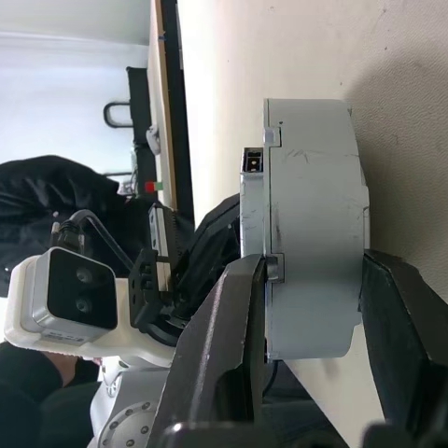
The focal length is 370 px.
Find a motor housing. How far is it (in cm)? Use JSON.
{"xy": [315, 234], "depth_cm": 9.5}
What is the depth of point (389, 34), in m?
0.131
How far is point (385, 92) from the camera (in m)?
0.134
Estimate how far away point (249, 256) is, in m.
0.096
